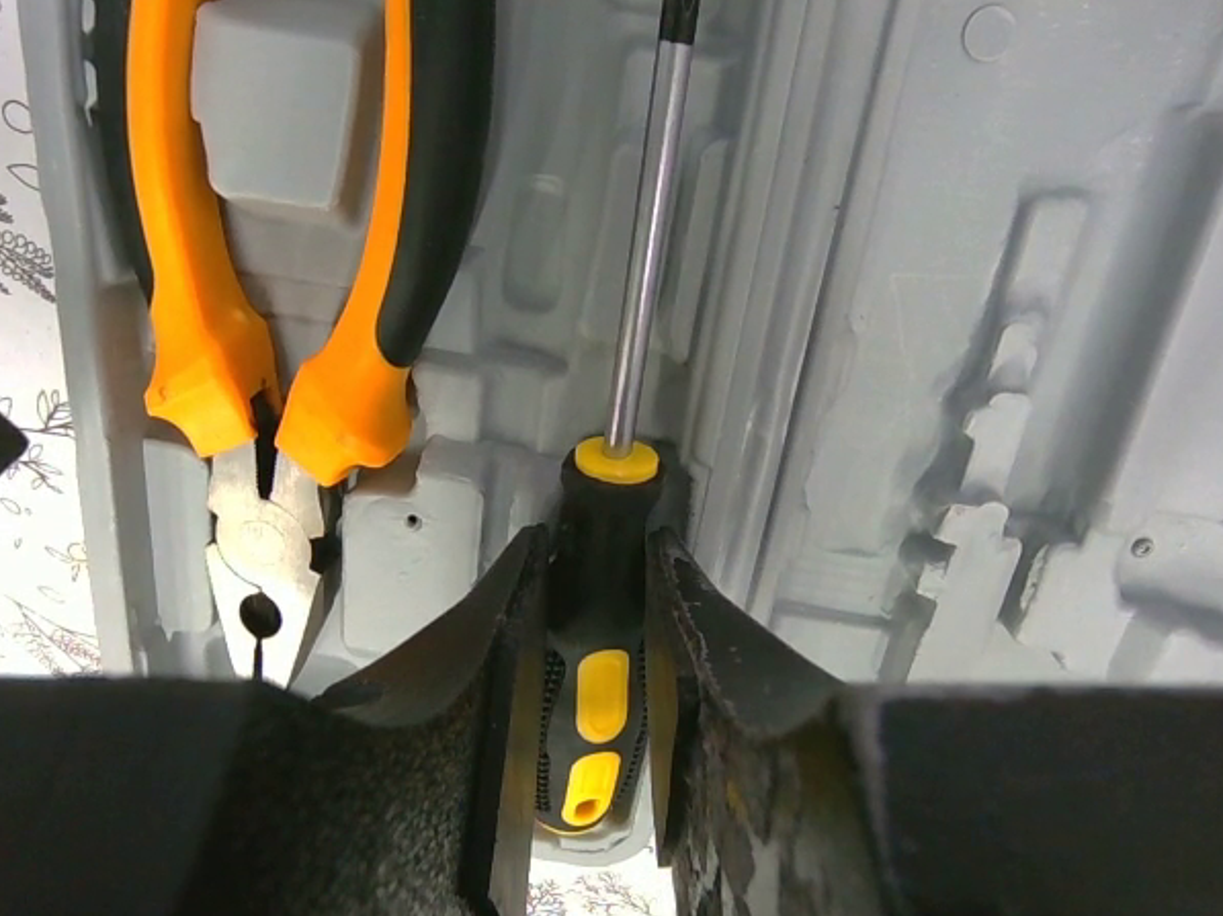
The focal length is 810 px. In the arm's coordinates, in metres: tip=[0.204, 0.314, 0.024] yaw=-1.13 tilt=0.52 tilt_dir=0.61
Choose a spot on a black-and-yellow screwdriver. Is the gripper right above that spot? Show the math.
Black-and-yellow screwdriver: pixel (597, 728)
Where the gripper would land: (597, 545)
Offset right in the image ≈ 0.002 m
Offset up in the image ≈ -0.029 m
Image right, in the arm's axes = (cos(yaw), sin(yaw)) = (cos(-1.13), sin(-1.13)) = (0.427, -0.904)
Image up, in the arm's axes = (-sin(yaw), cos(yaw)) = (0.904, 0.427)
Move = offset right × image right + offset up × image up = 0.002 × (0.427, -0.904) + (-0.029) × (0.904, 0.427) = (-0.025, -0.014) m
Target = tip + move = (0.204, 0.314) + (-0.025, -0.014) = (0.179, 0.300) m
Length of the move = √((-0.025)² + (-0.014)²) = 0.029 m
Lined up (within 0.02 m)? 0.029 ≥ 0.02, so no
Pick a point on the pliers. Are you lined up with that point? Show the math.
Pliers: pixel (345, 417)
Where the gripper would land: (597, 545)
Offset right in the image ≈ -0.042 m
Offset up in the image ≈ 0.025 m
Image right, in the arm's axes = (cos(yaw), sin(yaw)) = (cos(-1.13), sin(-1.13)) = (0.427, -0.904)
Image up, in the arm's axes = (-sin(yaw), cos(yaw)) = (0.904, 0.427)
Move = offset right × image right + offset up × image up = -0.042 × (0.427, -0.904) + 0.025 × (0.904, 0.427) = (0.005, 0.049) m
Target = tip + move = (0.204, 0.314) + (0.005, 0.049) = (0.209, 0.363) m
Length of the move = √(0.005² + 0.049²) = 0.049 m
Lined up (within 0.02 m)? 0.049 ≥ 0.02, so no
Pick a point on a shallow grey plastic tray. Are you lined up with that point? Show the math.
Shallow grey plastic tray: pixel (951, 369)
Where the gripper would land: (597, 545)
Offset right in the image ≈ 0.063 m
Offset up in the image ≈ 0.031 m
Image right, in the arm's axes = (cos(yaw), sin(yaw)) = (cos(-1.13), sin(-1.13)) = (0.427, -0.904)
Image up, in the arm's axes = (-sin(yaw), cos(yaw)) = (0.904, 0.427)
Move = offset right × image right + offset up × image up = 0.063 × (0.427, -0.904) + 0.031 × (0.904, 0.427) = (0.055, -0.044) m
Target = tip + move = (0.204, 0.314) + (0.055, -0.044) = (0.259, 0.270) m
Length of the move = √(0.055² + (-0.044)²) = 0.070 m
Lined up (within 0.02 m)? 0.070 ≥ 0.02, so no
